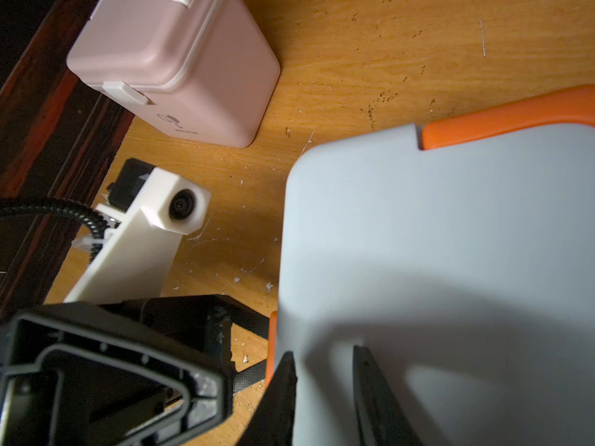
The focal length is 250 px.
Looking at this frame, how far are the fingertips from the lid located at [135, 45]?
My estimate: 311 millimeters.
